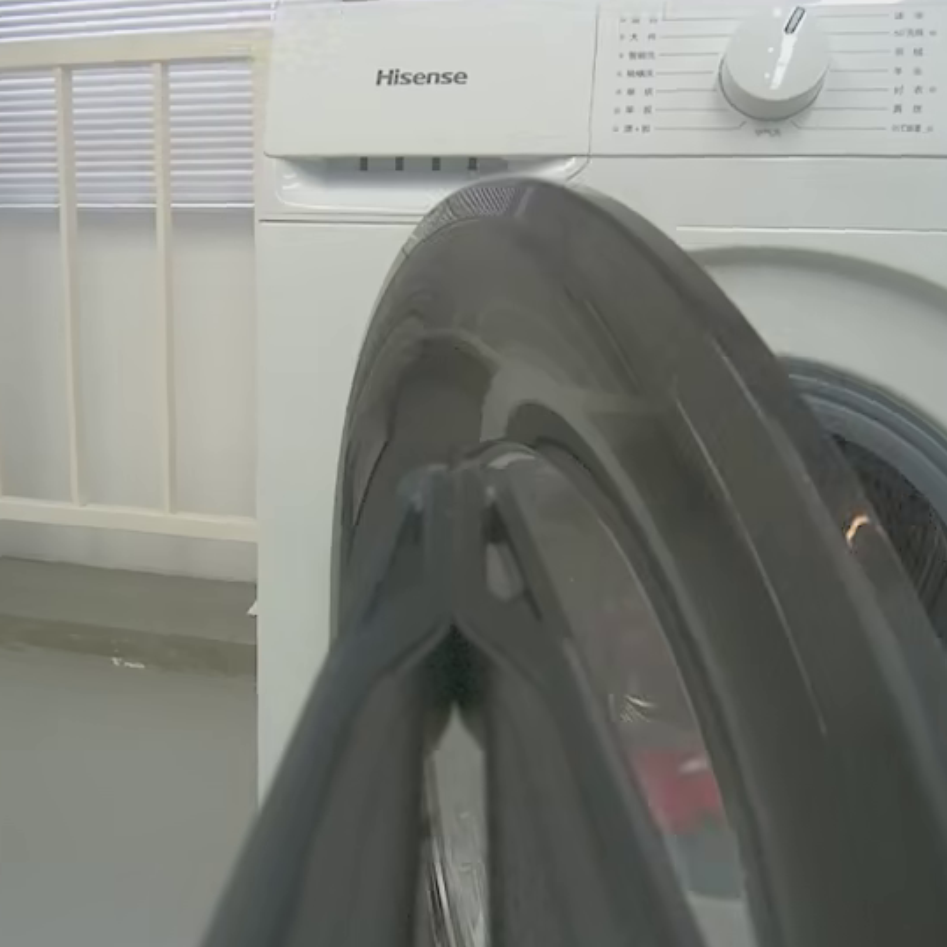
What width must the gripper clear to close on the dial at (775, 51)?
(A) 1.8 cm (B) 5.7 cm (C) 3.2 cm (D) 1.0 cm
(B) 5.7 cm
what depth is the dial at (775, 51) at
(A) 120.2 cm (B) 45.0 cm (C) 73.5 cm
(B) 45.0 cm
